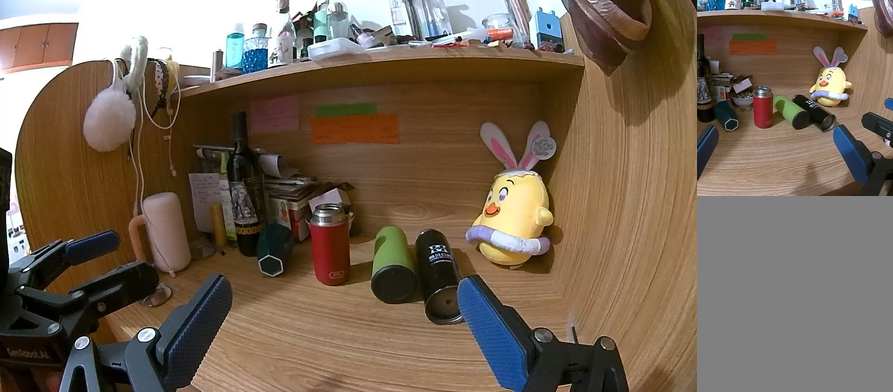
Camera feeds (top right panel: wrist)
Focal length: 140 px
Input: Edge to edge, how wide is the red cup at column 763, row 109 (millimetres)?
Output: 61 mm
Input: What is the longest dimension of the red cup at column 763, row 109 (millimetres)?
Output: It comes to about 136 mm.
Input: Do you know how wide the green cup at column 790, row 112 is (millimetres)?
Output: 62 mm, roughly.
Input: What's the camera depth reading for the green cup at column 790, row 112 (millimetres)?
Output: Its depth is about 434 mm.
